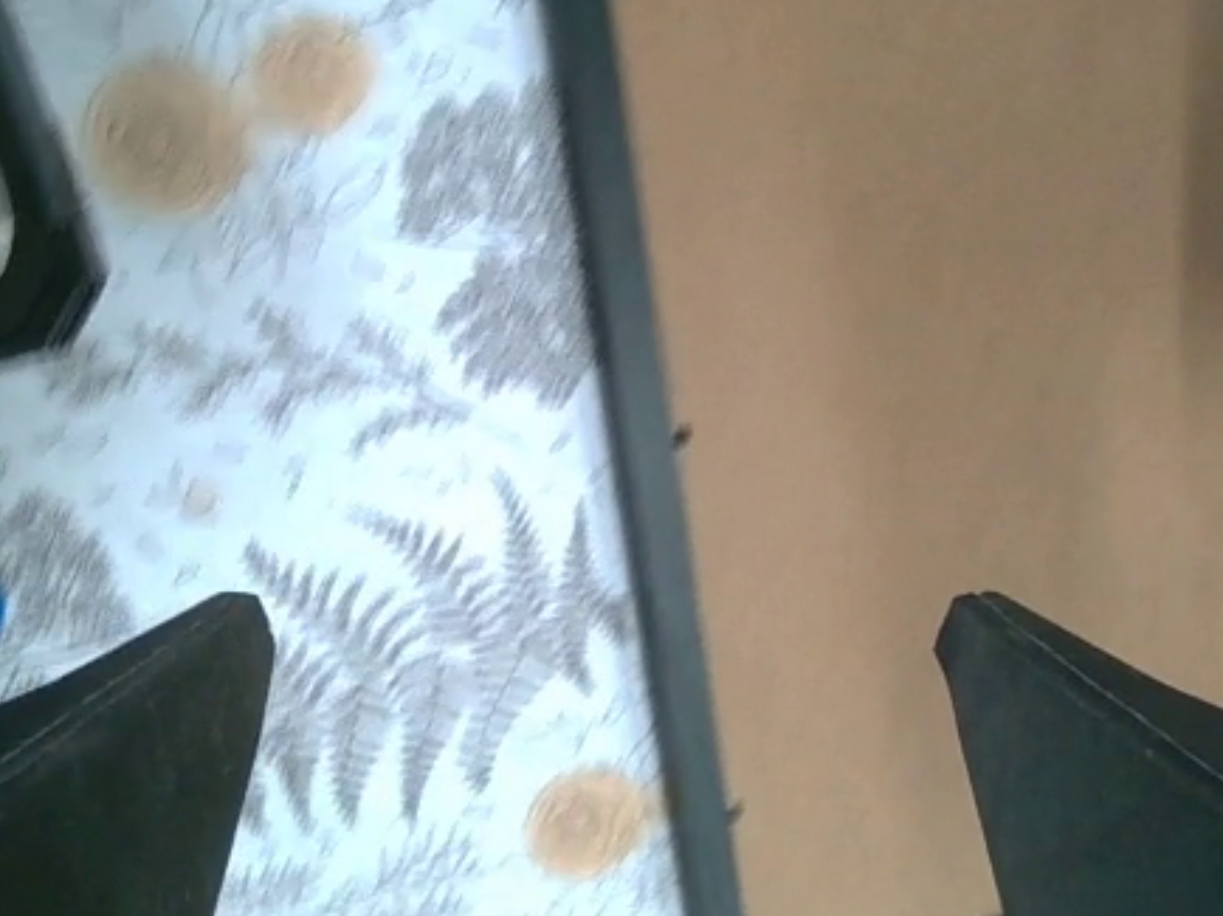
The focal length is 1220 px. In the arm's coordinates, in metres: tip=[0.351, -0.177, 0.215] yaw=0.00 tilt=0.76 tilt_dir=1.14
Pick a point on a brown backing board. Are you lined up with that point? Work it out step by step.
Brown backing board: pixel (1018, 1)
Going straight down, the gripper lands at: (353, 390)
Gap right in the image ≈ 0.211 m
Gap up in the image ≈ 0.114 m
Image right, in the arm's axes = (cos(yaw), sin(yaw)) = (cos(0.00), sin(0.00)) = (1.000, 0.000)
Image up, in the arm's axes = (-sin(yaw), cos(yaw)) = (0.000, 1.000)
Move = gap right × image right + gap up × image up = 0.211 × (1.000, 0.000) + 0.114 × (0.000, 1.000) = (0.211, 0.114) m
Goal = tip + move = (0.351, -0.177) + (0.211, 0.114) = (0.562, -0.063) m
Length of the move = √(0.211² + 0.114²) = 0.240 m
Lined up (within 0.02 m)? 0.240 ≥ 0.02, so no
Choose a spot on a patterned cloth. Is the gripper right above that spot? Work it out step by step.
Patterned cloth: pixel (305, 432)
Going straight down, the gripper lands at: (353, 390)
Gap right in the image ≈ -0.013 m
Gap up in the image ≈ -0.011 m
Image right, in the arm's axes = (cos(yaw), sin(yaw)) = (cos(0.00), sin(0.00)) = (1.000, 0.000)
Image up, in the arm's axes = (-sin(yaw), cos(yaw)) = (0.000, 1.000)
Move = gap right × image right + gap up × image up = -0.013 × (1.000, 0.000) + (-0.011) × (0.000, 1.000) = (-0.013, -0.011) m
Goal = tip + move = (0.351, -0.177) + (-0.013, -0.011) = (0.338, -0.188) m
Length of the move = √((-0.013)² + (-0.011)²) = 0.017 m
Lined up (within 0.02 m)? 0.017 < 0.02, so yes
